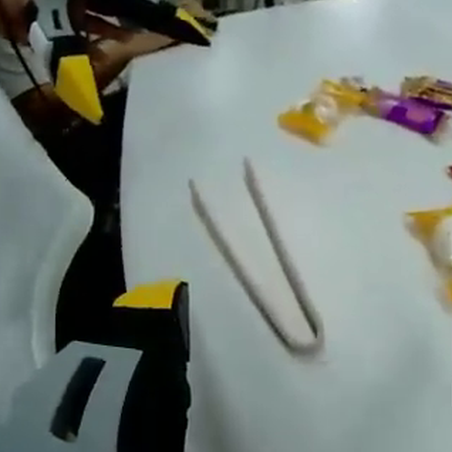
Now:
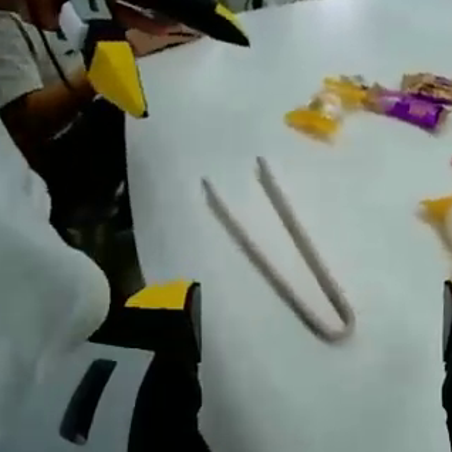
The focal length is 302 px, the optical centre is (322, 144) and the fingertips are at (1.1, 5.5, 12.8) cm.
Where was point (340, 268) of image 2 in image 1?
[316, 279]
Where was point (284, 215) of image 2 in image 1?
[266, 221]
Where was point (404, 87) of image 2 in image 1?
[404, 90]
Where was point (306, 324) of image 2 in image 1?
[276, 335]
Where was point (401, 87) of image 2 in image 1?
[401, 90]
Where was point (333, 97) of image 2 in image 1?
[328, 99]
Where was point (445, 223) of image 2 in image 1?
[432, 238]
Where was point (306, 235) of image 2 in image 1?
[285, 243]
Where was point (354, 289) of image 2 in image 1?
[326, 301]
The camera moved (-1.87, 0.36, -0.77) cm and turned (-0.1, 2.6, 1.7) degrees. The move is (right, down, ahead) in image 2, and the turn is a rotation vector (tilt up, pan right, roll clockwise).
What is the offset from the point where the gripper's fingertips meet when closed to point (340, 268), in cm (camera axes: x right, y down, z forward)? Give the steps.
Match in image 1: (316, 279)
Lens distortion: large, but it has little effect on this depth
Corrected for the turn = (316, 279) rotated by (0.1, -2.6, -1.7) degrees = (306, 279)
Disparity in x = 306 - 340 = -34 px
Pixels from centre = 306 - 322 = -16 px
Depth = (focal length · move right - pixels from centre · move ahead) / disparity = (302 · (-1.87) - (-16) · (-0.77)) / (-34) = (-564.74 - 12.32) / (-34) = -577.06 / (-34) = 17.0 cm
Right of the camera ≈ 1.1 cm
Down from the camera ≈ 7.5 cm
From the fingertips = (right, down, depth) - fingertips = (1.1, 7.5, 17.0) - (1.1, 5.5, 12.8) = (0.0, 2.0, 4.2) cm
Between the fingers? no
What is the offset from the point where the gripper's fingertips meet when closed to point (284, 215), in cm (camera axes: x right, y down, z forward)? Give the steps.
Match in image 1: (266, 221)
Lens distortion: small
Corrected for the turn = (266, 221) rotated by (0.1, -2.6, -1.7) degrees = (254, 223)
Disparity in x = 254 - 284 = -30 px
Pixels from centre = 254 - 322 = -68 px
Depth = (focal length · move right - pixels from centre · move ahead) / disparity = (302 · (-1.87) - (-68) · (-0.77)) / (-30) = (-564.74 - 52.36) / (-30) = -617.1 / (-30) = 20.6 cm
Right of the camera ≈ -2.6 cm
Down from the camera ≈ 5.0 cm
From the fingertips = (right, down, depth) - fingertips = (-2.6, 5.0, 20.6) - (1.1, 5.5, 12.8) = (-3.7, -0.5, 7.8) cm
Between the fingers? no
